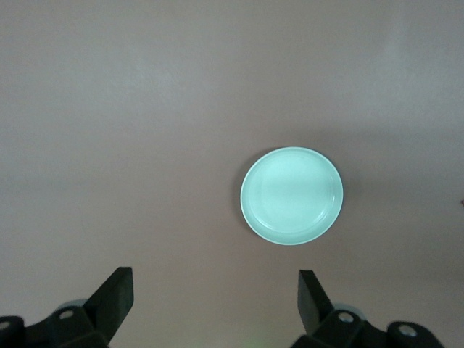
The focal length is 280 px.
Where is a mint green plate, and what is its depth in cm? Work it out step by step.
Location: (292, 188)
Edges: (241, 196), (342, 196)
Apparent size = 342 − 241 = 101 px
True size ≈ 19.8 cm
Distance from the camera = focal length × true size ÷ apparent size = 280 × 19.8 ÷ 101 = 54.9 cm
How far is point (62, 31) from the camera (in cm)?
50.5
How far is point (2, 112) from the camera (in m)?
0.540
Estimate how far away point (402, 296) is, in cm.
62.4
